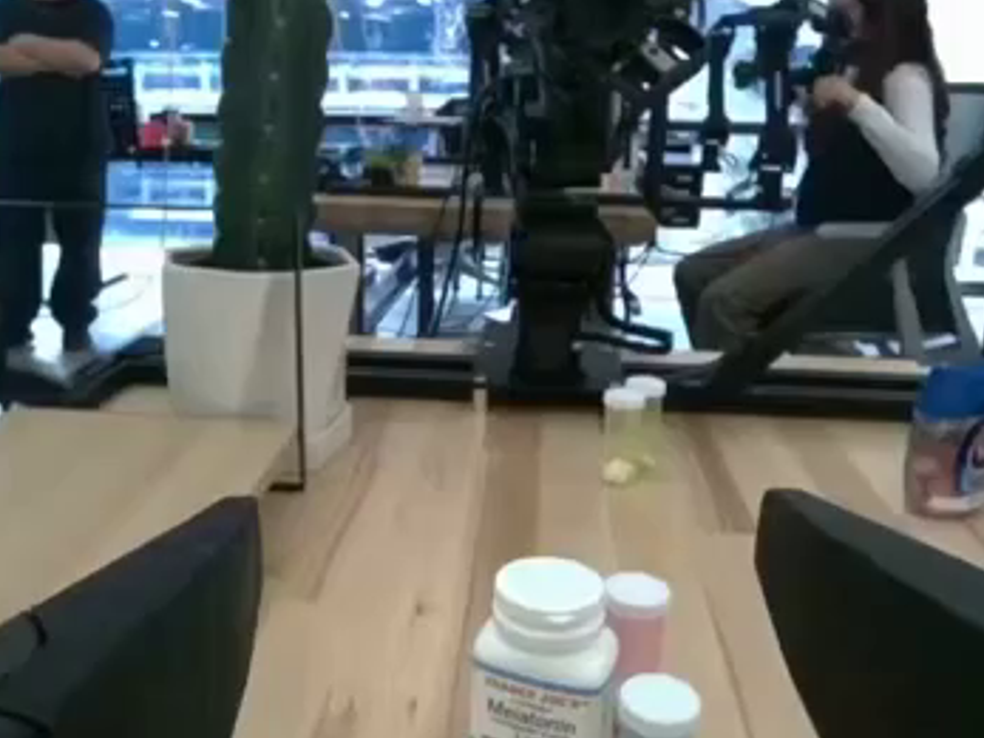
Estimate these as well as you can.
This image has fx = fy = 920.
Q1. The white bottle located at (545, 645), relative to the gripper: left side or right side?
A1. Horizontally, the white bottle located at (545, 645) is offset from the gripper to the right.

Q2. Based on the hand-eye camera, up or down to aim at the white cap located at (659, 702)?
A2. Judging by the wrist camera, the tool tip reaches alignment with the white cap located at (659, 702) by moving down.

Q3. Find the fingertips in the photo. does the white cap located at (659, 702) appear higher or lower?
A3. In the photo, the white cap located at (659, 702) appears lower than the fingertips.

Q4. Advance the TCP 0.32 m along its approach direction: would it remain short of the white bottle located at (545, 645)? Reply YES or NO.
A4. NO

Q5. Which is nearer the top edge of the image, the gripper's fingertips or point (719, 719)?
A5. The gripper's fingertips are nearer the top of the image than point (719, 719).

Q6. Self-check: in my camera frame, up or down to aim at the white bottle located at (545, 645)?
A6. For the fingers to point right at the white bottle located at (545, 645), the wrist-cam view says move down.

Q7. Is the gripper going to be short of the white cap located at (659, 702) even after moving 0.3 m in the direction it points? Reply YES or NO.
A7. NO

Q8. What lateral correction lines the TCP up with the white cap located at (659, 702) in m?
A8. Laterally, the white cap located at (659, 702) lies away from the gripper tips by 0.065 m right.

